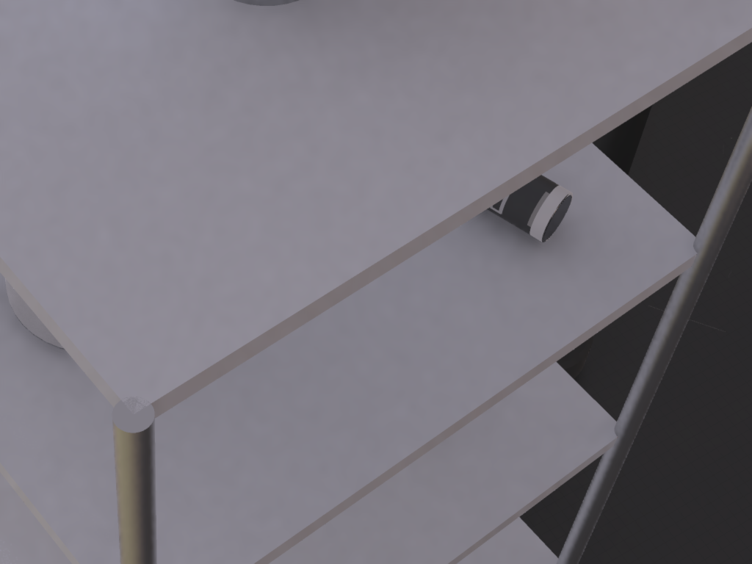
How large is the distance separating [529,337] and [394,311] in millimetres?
60

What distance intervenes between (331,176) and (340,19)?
7.2cm

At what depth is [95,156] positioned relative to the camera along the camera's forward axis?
54.5cm

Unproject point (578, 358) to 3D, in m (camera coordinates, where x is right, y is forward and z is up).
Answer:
(0.159, 1.303, -0.060)

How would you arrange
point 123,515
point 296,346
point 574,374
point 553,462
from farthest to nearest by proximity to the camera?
point 574,374
point 553,462
point 296,346
point 123,515

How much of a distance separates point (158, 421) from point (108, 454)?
25 mm

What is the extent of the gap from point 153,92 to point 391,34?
0.290 ft

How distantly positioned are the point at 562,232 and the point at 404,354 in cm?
10.2

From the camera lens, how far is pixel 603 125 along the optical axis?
0.580 m

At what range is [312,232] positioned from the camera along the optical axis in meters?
0.536

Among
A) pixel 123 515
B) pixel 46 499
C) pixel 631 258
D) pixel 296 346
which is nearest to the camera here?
pixel 123 515

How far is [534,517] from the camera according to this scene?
1256 mm

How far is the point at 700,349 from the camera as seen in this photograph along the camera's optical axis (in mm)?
1361

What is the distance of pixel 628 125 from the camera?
1135mm

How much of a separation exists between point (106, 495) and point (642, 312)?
2.591 feet

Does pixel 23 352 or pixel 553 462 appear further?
pixel 553 462

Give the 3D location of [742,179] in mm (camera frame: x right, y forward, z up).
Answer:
(158, 714, 44)

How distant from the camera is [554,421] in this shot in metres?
0.900

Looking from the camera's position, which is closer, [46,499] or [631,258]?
[46,499]

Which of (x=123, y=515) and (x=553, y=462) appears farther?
(x=553, y=462)

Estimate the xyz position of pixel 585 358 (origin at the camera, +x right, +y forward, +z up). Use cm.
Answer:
(16.6, 131.8, -6.1)

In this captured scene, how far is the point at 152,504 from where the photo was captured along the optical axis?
530 millimetres

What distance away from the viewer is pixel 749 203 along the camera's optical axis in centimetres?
145.7
